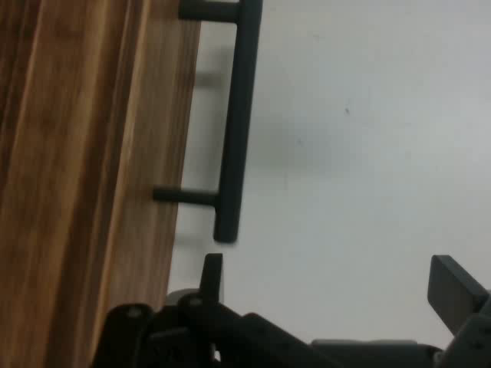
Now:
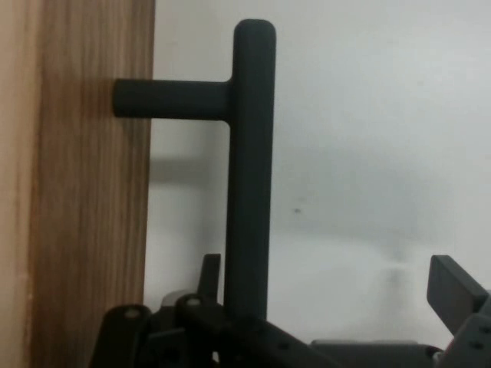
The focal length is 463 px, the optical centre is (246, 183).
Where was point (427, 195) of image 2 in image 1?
[434, 104]
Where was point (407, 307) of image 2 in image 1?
[418, 174]
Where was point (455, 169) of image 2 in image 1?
[452, 88]
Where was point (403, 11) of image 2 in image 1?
out of view
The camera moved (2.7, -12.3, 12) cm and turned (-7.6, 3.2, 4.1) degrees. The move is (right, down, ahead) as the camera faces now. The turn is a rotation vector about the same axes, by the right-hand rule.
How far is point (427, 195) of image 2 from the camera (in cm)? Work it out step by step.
In image 1: (434, 104)
Lens distortion: small
With the camera's turn undone = (434, 104) rotated by (7.6, -3.2, -4.1) degrees = (402, 29)
Parallax in y = 29 − 195 = -166 px
Pixels from centre = 29 − 183 = -154 px
Depth = (focal length × move down − pixels from centre × move ahead) ÷ parallax = (463 × (-12.3) − (-154) × 12) ÷ (-166) = (-5694.9 − (-1848)) ÷ (-166) = -3846.9 ÷ (-166) = 23.2 cm
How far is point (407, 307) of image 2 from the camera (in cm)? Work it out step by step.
In image 1: (418, 174)
Lens distortion: small
With the camera's turn undone = (418, 174) rotated by (7.6, -3.2, -4.1) degrees = (388, 101)
Parallax in y = 101 − 307 = -206 px
Pixels from centre = 101 − 183 = -82 px
Depth = (focal length × move down − pixels from centre × move ahead) ÷ parallax = (463 × (-12.3) − (-82) × 12) ÷ (-206) = (-5694.9 − (-984)) ÷ (-206) = -4710.9 ÷ (-206) = 22.9 cm
